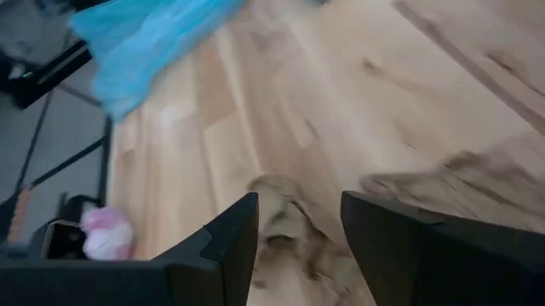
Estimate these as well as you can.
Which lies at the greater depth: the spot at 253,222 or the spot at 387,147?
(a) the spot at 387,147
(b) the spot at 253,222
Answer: a
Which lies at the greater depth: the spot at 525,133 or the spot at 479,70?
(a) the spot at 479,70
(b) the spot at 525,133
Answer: a
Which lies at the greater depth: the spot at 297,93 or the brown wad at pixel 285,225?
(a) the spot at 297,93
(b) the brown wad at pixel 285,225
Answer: a
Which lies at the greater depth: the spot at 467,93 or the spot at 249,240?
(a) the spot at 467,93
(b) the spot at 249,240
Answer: a
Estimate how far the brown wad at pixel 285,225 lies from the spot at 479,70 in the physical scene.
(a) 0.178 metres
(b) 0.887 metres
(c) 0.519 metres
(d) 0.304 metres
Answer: a
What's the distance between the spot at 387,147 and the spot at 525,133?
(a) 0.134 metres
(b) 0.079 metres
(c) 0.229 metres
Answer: b
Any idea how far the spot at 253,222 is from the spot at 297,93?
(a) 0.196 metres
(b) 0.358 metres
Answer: a
